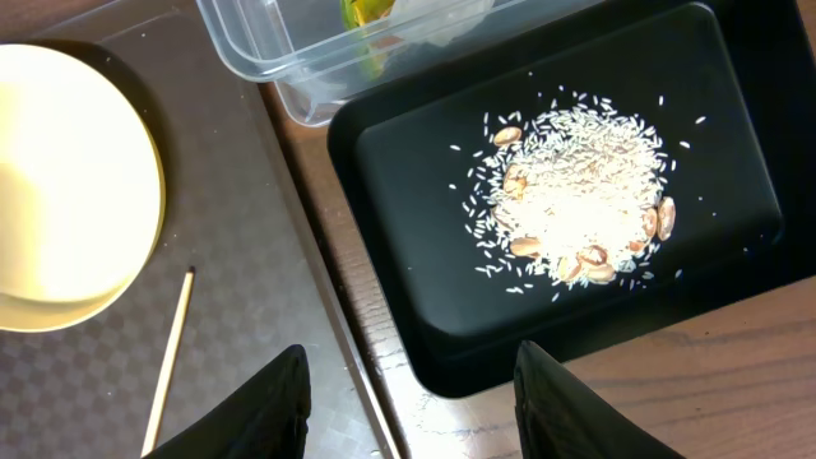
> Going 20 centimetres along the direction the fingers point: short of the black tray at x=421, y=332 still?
Nope.
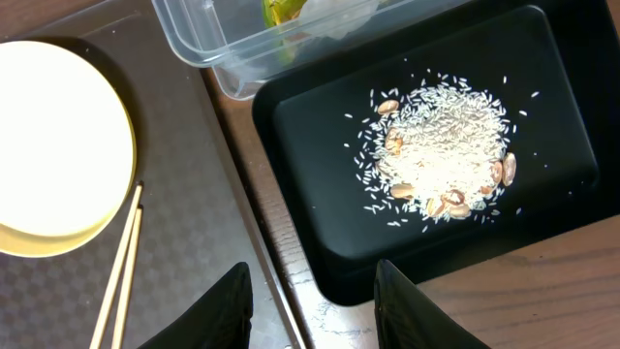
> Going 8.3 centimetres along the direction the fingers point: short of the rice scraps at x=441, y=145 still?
Yep.
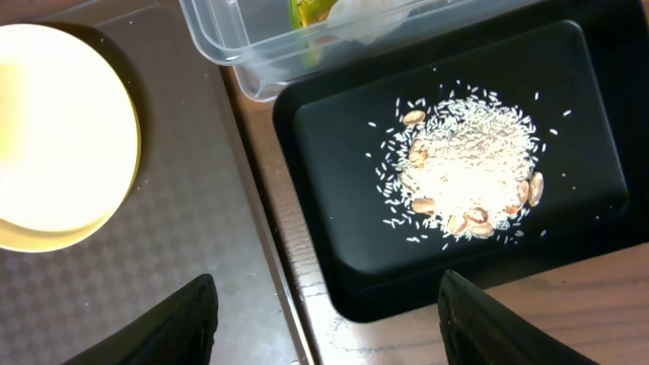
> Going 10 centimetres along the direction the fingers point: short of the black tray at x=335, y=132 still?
Yep.
